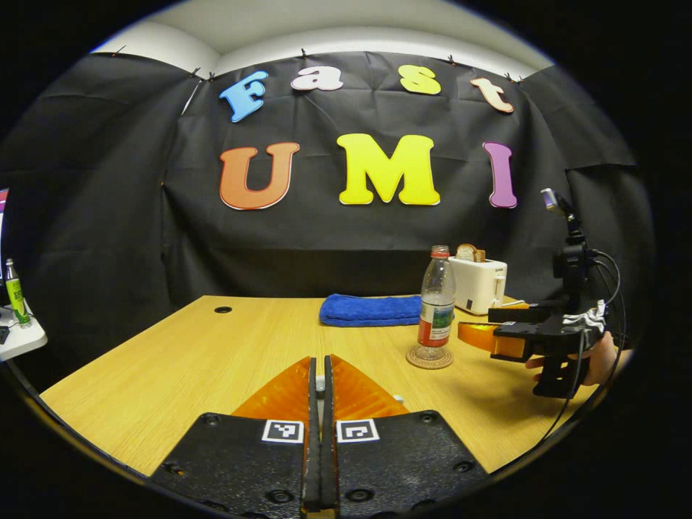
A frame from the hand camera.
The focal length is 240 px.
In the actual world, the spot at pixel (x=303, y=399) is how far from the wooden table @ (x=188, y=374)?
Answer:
approximately 294 millimeters
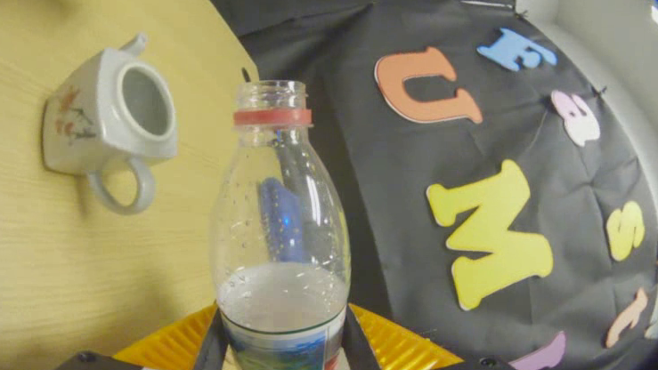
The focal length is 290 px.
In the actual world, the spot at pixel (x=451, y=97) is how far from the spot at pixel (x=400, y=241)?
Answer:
approximately 454 millimeters
